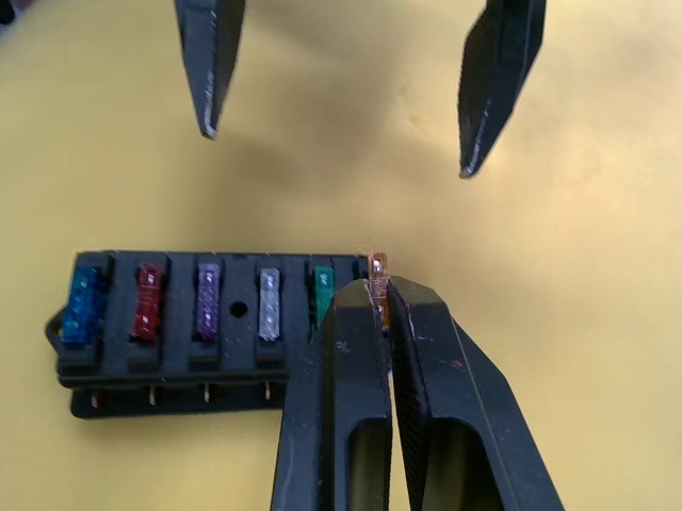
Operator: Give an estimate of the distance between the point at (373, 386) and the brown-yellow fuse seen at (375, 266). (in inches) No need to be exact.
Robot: 2 inches
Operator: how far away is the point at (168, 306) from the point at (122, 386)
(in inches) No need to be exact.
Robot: 1 inch
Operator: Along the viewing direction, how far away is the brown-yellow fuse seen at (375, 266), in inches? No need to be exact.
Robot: 5 inches
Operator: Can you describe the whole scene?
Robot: A black holder with a row of colourful translucent fuses, including blue, red, purple, clear and green ones, lies on a plain yellowish surface. A pair of dark gripper fingers reaches in from the bottom and meets at an orange-brown fuse by the holder's right end. Two more dark pointed tips come into view from the top.
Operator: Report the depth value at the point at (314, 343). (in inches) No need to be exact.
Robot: 3 inches
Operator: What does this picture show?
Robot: Black gripper fingers are closed around a small orange-brown fuse at the right end of a black fuse block on a yellowish surface.
